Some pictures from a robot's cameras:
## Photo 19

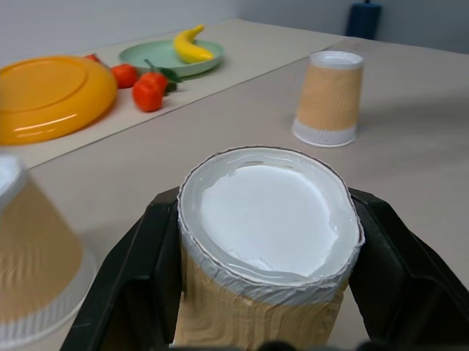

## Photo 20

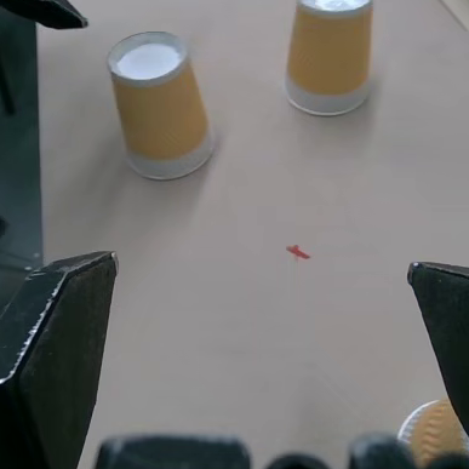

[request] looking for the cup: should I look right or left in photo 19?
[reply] right
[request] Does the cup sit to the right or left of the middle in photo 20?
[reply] left
